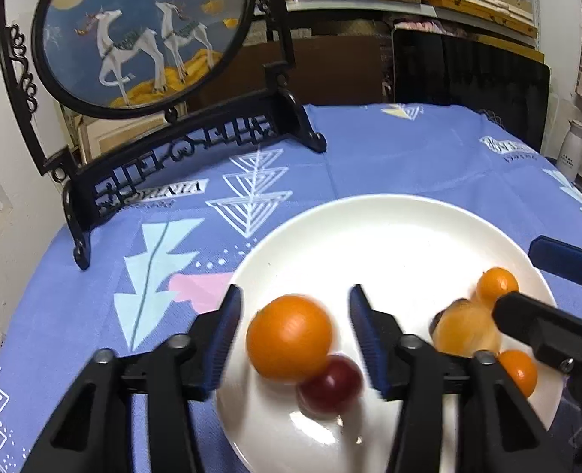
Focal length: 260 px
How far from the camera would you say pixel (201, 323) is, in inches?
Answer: About 3.5 in
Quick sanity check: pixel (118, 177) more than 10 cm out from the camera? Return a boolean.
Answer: True
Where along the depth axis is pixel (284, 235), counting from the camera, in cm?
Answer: About 21.1 cm
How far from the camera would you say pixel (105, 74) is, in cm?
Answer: About 21.7 cm
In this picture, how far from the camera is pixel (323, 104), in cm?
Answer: About 99.1 cm
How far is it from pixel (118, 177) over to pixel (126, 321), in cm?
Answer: About 20.9 cm
